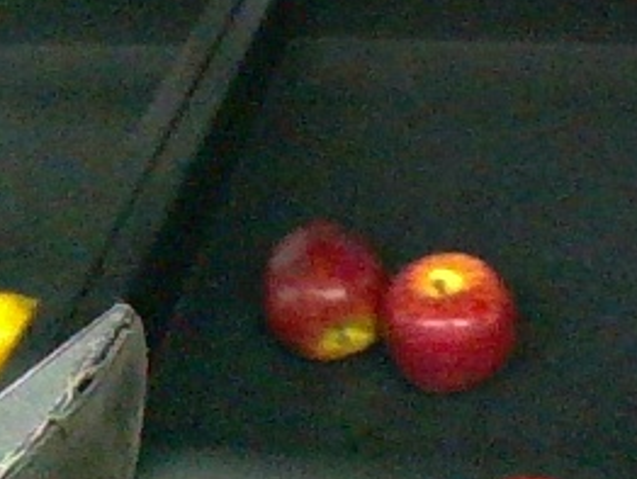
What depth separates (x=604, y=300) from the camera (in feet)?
2.193

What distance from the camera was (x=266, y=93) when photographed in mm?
897

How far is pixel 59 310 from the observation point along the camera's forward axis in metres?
0.577

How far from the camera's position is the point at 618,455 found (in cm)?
57.3

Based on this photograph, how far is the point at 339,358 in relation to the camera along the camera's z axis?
2.144 feet

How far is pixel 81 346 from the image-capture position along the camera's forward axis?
0.095 metres

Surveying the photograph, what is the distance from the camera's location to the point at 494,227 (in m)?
0.737

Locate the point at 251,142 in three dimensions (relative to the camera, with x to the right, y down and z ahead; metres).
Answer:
(-0.056, -0.085, 0.852)

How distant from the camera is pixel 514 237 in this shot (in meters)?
0.728

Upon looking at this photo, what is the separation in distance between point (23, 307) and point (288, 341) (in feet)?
0.526

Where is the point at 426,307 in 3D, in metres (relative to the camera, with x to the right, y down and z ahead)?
(0.066, 0.040, 0.591)

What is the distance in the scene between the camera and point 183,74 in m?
0.820

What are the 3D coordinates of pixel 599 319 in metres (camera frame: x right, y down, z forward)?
(0.193, 0.055, 0.656)
